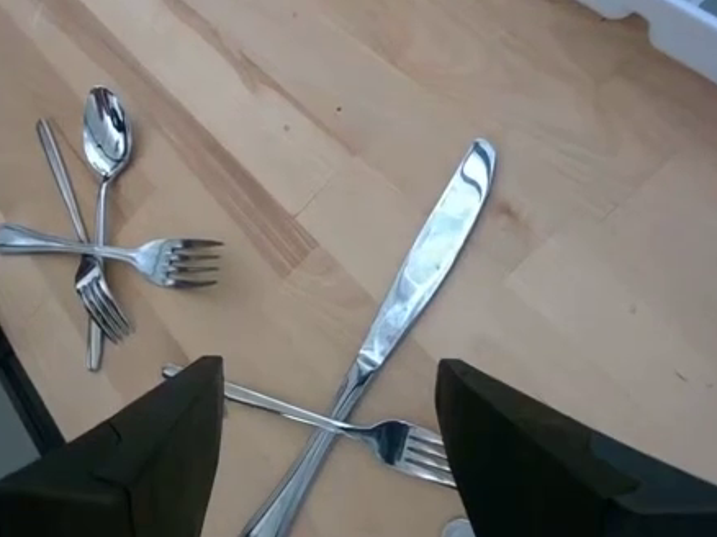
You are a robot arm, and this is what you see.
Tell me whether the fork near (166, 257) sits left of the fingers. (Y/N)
Y
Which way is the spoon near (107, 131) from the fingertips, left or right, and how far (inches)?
Left 4.6in
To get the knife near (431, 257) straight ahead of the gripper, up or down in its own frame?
Down
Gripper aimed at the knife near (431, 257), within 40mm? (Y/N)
N
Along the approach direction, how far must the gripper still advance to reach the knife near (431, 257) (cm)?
14.3cm
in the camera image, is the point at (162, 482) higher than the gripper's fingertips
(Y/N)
N
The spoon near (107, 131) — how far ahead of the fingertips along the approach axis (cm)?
23.7cm
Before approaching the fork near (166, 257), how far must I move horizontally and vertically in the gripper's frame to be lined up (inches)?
Left 3.0in, down 1.4in
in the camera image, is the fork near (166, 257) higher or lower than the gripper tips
Higher
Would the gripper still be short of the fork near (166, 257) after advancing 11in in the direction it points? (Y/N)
N
